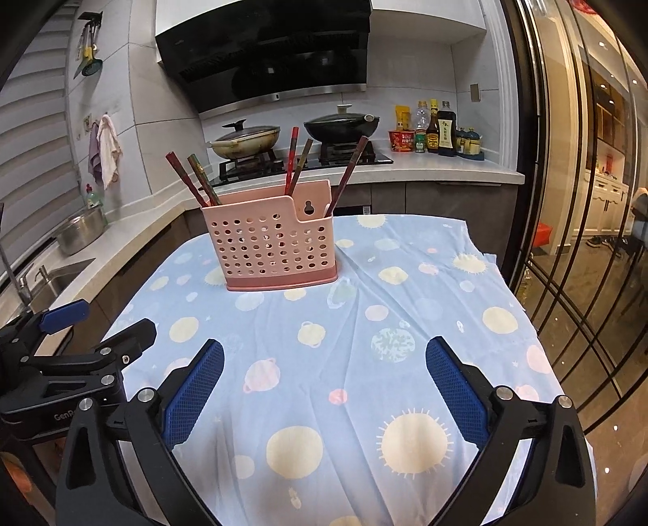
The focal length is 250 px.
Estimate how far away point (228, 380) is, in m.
0.251
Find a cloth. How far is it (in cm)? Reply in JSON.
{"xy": [325, 422], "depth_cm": 20.7}
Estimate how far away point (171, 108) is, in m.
0.814
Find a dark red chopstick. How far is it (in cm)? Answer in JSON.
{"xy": [363, 141], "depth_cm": 28.7}
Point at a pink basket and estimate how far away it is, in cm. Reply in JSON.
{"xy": [271, 245], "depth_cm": 35.4}
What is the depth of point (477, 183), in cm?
75.6
